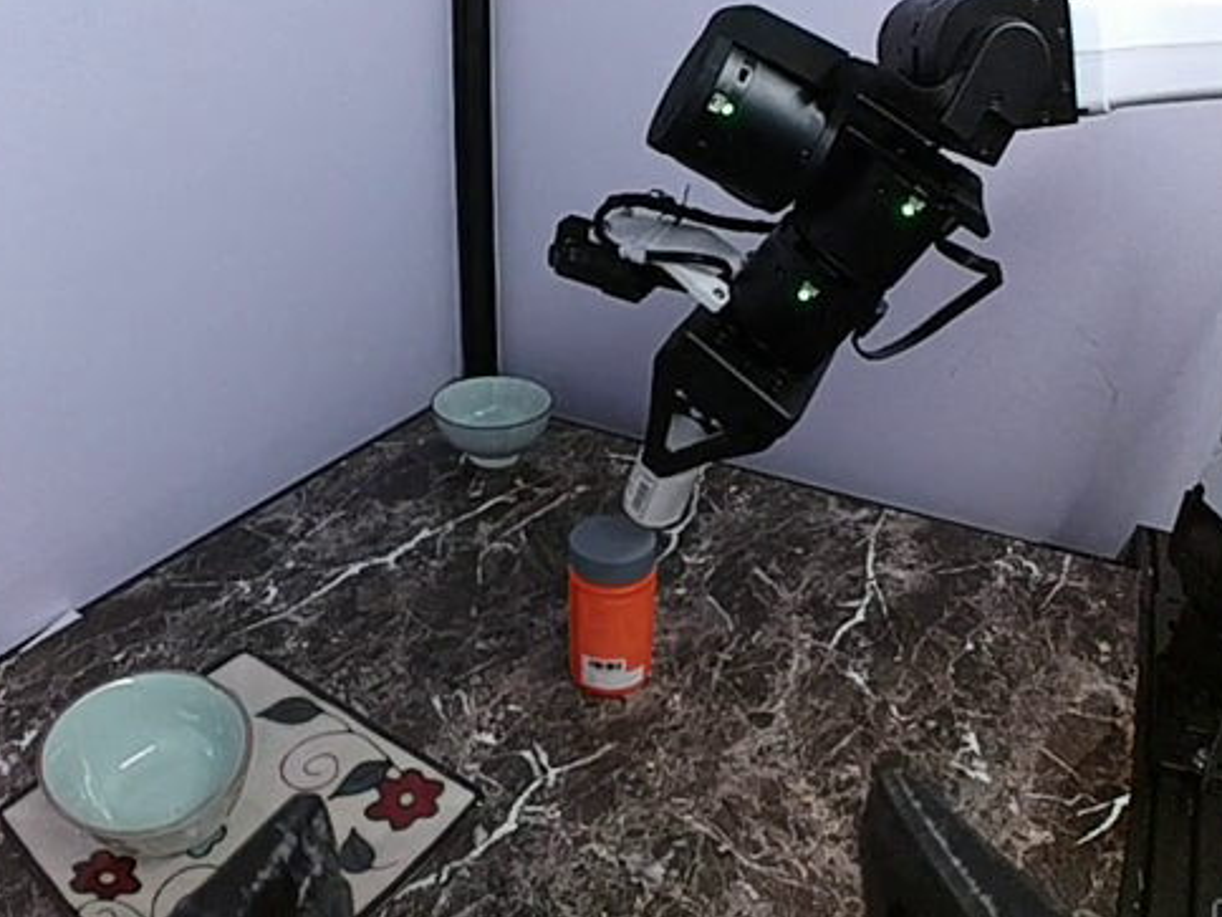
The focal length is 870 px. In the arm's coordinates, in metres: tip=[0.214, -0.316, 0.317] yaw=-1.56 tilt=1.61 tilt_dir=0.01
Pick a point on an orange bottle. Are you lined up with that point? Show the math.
Orange bottle: pixel (612, 612)
Where the gripper would land, going straight down: below the image
Offset right in the image ≈ 0.011 m
Offset up in the image ≈ 0.343 m
Image right, in the arm's axes = (cos(yaw), sin(yaw)) = (cos(-1.56), sin(-1.56)) = (0.011, -1.000)
Image up, in the arm's axes = (-sin(yaw), cos(yaw)) = (1.000, 0.011)
Move = offset right · image right + offset up · image up = 0.011 · (0.011, -1.000) + 0.343 · (1.000, 0.011) = (0.343, -0.007) m
Target = tip + move = (0.214, -0.316) + (0.343, -0.007) = (0.557, -0.323) m
Distance to move = √(0.343² + (-0.007)²) = 0.343 m
Lined up (within 0.02 m)? 0.343 ≥ 0.02, so no
